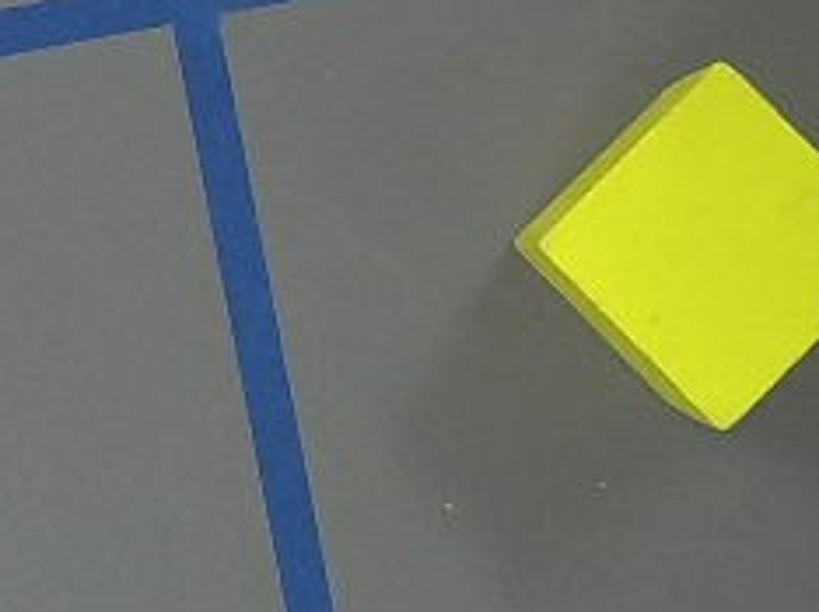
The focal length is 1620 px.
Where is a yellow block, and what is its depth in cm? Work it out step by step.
Position in the image: (708, 243)
Edge pixels: (610, 145), (811, 345)
Span in the image = sqrt((811 - 610)^2 + (345 - 145)^2) = 284 px
Physical span ≈ 5.2 cm
Distance = focal length * physical span / span in the image = 1620 * 5.2 / 284 = 29.7 cm
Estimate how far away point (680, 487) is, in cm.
34.8
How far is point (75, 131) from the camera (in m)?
0.346
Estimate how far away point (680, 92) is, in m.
0.312
